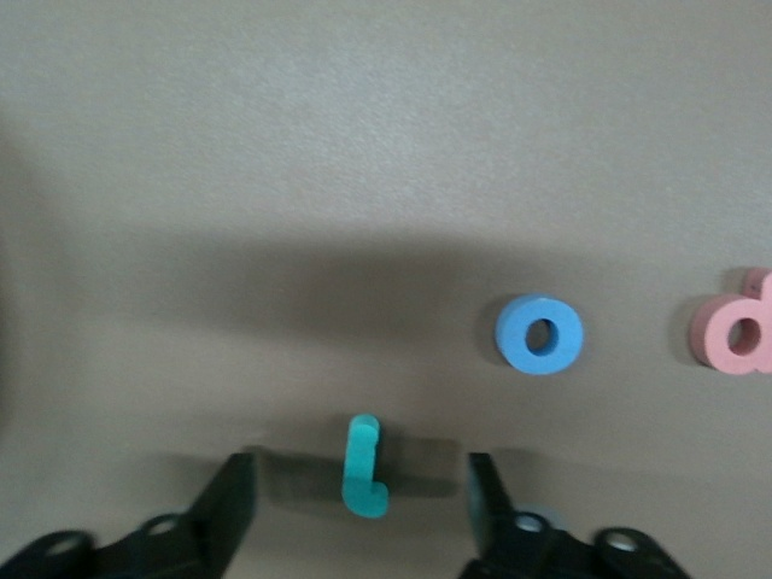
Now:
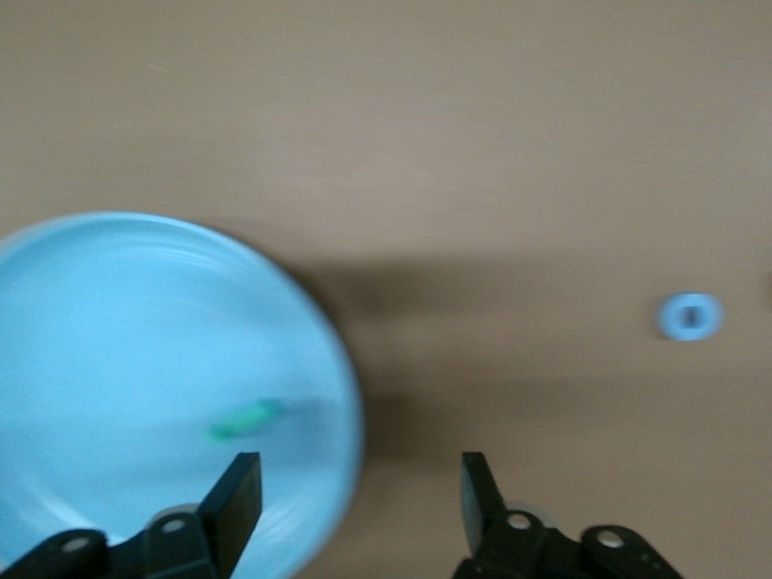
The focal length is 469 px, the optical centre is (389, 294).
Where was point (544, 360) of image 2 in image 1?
[304, 351]
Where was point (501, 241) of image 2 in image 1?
[264, 142]
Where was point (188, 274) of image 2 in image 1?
out of view
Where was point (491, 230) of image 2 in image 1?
[251, 120]
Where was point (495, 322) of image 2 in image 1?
[234, 272]
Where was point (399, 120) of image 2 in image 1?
out of view
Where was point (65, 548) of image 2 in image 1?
on the gripper
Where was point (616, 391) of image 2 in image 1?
[410, 426]
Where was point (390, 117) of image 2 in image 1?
out of view
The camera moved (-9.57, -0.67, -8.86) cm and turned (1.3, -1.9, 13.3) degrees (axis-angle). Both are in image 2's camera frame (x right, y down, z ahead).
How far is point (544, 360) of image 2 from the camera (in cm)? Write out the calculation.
Same point in image 1: (304, 351)
Lens distortion: small
Corrected for the turn = (304, 351) rotated by (-1.3, 1.9, -13.3) degrees = (336, 378)
Shift in x = 336 - 544 = -208 px
Pixels from centre = 336 - 389 = -53 px
Depth = (focal length * move right - pixels from centre * move ahead) / shift = (469 * (-9.57) - (-53) * (-8.86)) / (-208) = (-4488.33 - 469.58) / (-208) = -4957.91 / (-208) = 23.8 cm
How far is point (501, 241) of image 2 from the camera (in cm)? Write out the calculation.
Same point in image 1: (264, 142)
Lens distortion: small
Corrected for the turn = (264, 142) rotated by (-1.3, 1.9, -13.3) degrees = (251, 185)
Shift in x = 251 - 501 = -250 px
Pixels from centre = 251 - 389 = -138 px
Depth = (focal length * move right - pixels from centre * move ahead) / shift = (469 * (-9.57) - (-138) * (-8.86)) / (-250) = (-4488.33 - 1222.68) / (-250) = -5711.01 / (-250) = 22.8 cm
